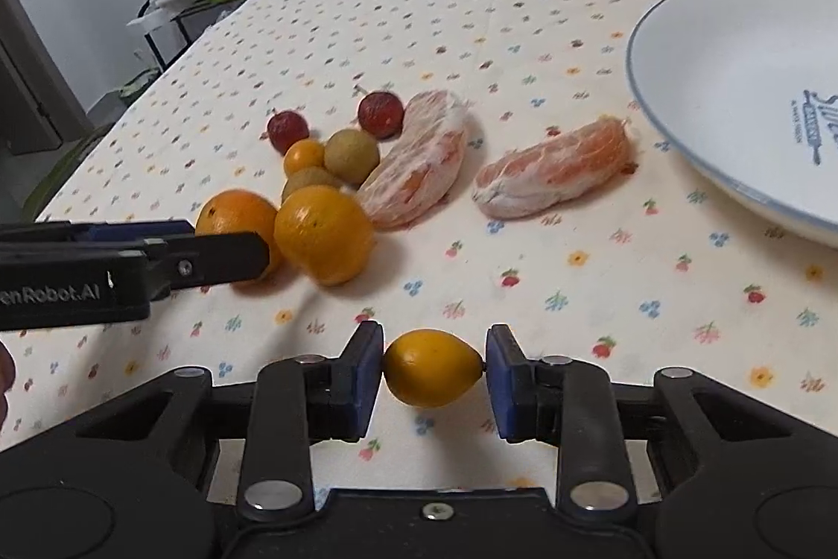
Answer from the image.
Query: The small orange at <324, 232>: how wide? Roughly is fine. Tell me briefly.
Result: Roughly 0.04 m.
